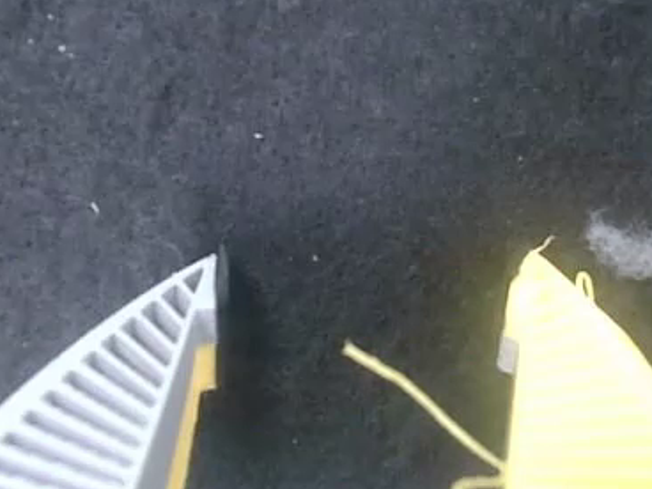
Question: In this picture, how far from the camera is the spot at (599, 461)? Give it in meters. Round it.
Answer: 0.09

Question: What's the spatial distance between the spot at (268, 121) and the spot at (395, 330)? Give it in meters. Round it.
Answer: 0.04

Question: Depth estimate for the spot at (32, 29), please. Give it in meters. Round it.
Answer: 0.11

